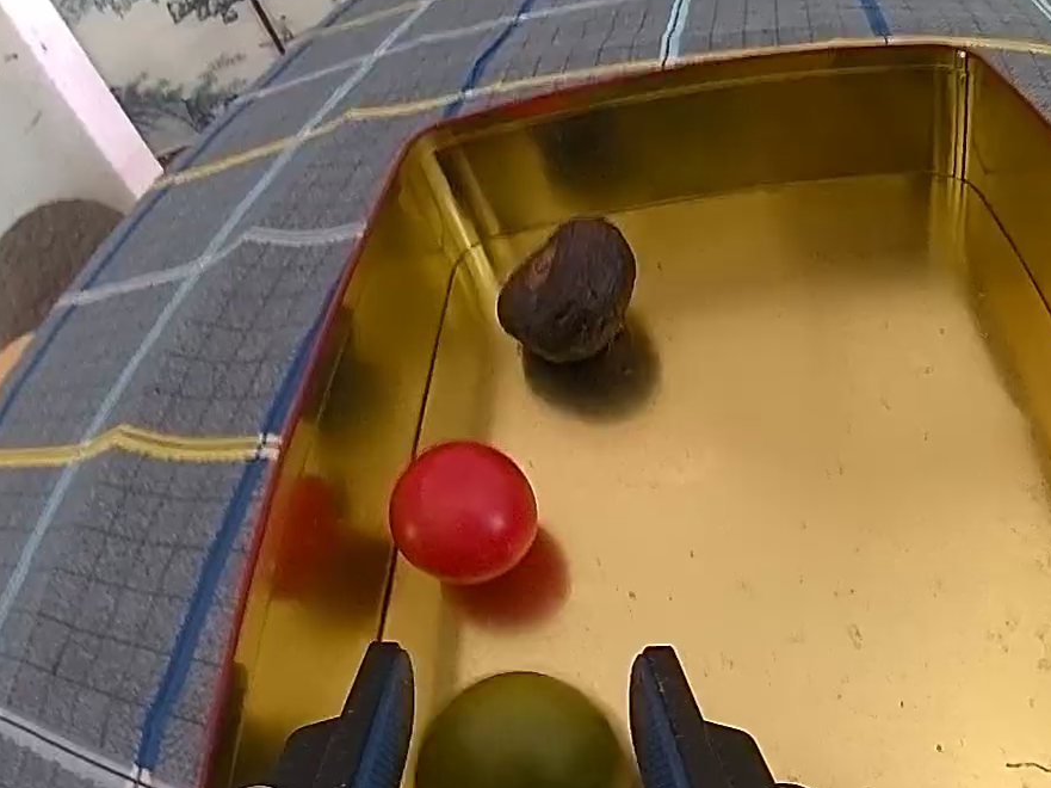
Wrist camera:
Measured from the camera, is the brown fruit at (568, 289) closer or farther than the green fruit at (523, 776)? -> farther
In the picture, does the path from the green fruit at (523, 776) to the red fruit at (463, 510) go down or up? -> up
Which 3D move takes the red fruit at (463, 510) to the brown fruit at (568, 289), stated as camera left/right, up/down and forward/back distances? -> right: 2.4 cm, up: 5.3 cm and forward: 3.2 cm
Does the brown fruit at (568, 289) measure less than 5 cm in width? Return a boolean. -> true
